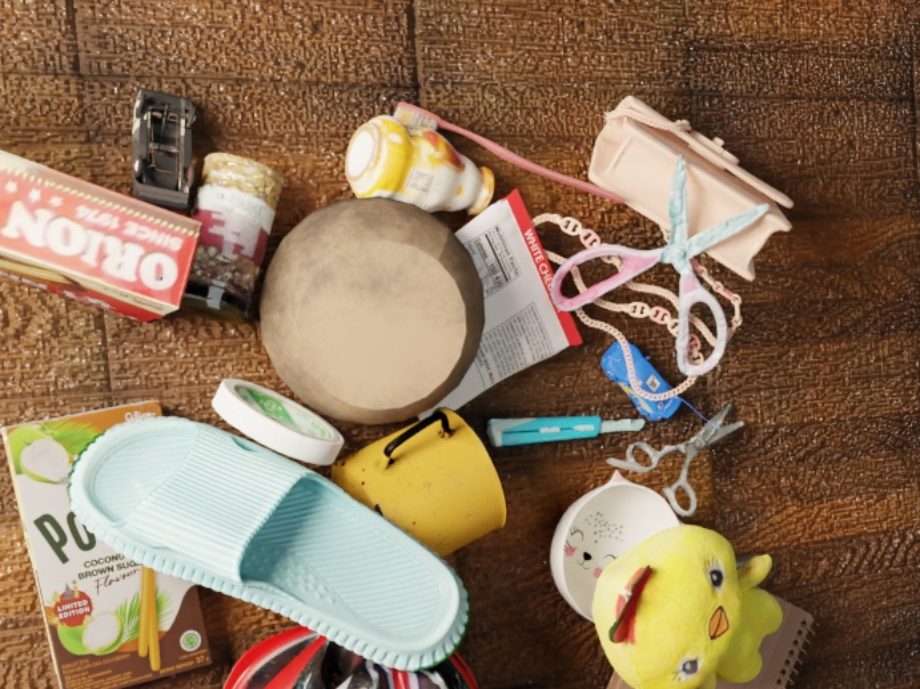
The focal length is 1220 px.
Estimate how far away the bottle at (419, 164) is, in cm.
89.4
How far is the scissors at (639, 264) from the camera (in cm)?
91.9
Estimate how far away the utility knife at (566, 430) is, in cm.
98.1
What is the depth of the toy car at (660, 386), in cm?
98.6
